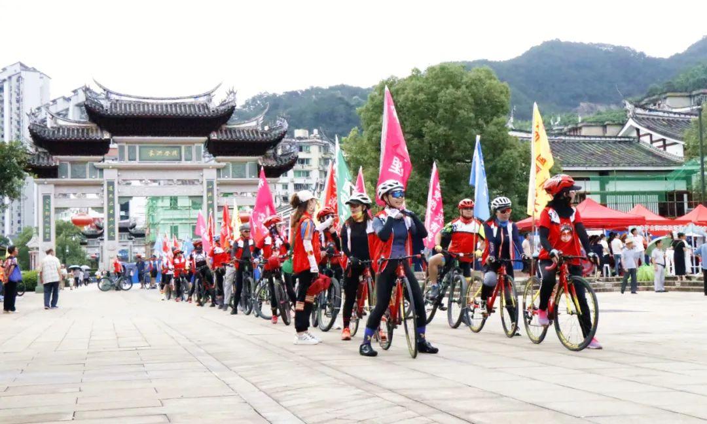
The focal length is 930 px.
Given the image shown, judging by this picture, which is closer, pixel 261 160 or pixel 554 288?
pixel 554 288

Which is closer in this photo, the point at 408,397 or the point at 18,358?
the point at 408,397

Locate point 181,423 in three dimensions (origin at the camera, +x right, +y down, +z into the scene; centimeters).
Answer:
(-103, 127, 561)

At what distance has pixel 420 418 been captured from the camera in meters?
5.44

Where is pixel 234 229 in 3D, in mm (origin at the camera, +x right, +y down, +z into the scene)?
(-3880, 563, 30312)

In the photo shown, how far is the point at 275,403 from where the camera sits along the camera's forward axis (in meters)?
6.32

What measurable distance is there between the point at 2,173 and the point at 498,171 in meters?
18.5

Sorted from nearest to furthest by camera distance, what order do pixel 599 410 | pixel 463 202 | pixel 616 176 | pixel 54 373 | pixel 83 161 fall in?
1. pixel 599 410
2. pixel 54 373
3. pixel 463 202
4. pixel 616 176
5. pixel 83 161

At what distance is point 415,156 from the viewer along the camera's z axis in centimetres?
3762

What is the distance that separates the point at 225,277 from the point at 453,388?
14955 millimetres

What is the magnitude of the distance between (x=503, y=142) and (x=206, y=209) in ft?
78.4

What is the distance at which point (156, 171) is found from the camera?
185 feet

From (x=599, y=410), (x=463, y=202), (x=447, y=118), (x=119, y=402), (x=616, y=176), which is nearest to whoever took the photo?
(x=599, y=410)

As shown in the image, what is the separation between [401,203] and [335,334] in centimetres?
404

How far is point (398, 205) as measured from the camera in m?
8.92

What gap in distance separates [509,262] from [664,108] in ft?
217

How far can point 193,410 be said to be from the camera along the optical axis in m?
6.07

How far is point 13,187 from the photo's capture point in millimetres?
28281

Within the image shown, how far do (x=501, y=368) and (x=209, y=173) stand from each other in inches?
1960

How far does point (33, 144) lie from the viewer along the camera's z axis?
192 ft

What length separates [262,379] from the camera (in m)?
7.63

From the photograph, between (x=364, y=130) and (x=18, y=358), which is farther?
(x=364, y=130)

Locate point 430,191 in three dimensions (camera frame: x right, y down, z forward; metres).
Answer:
(1.87, -0.50, 22.73)
